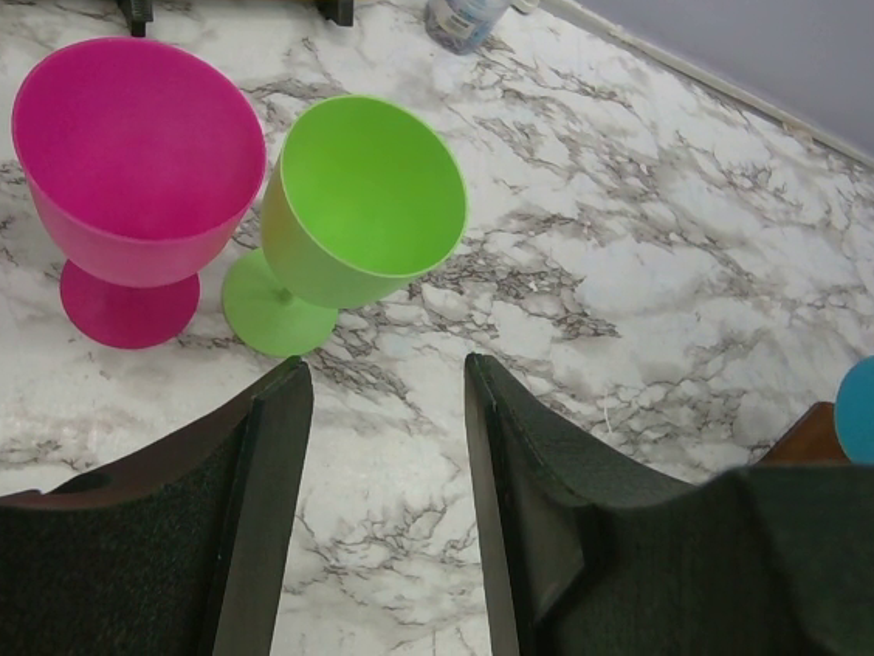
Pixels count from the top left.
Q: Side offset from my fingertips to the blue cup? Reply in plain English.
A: Roughly 29.4 centimeters right for the blue cup.
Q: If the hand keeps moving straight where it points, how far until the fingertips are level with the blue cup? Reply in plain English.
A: I'd say 10.3 centimeters.
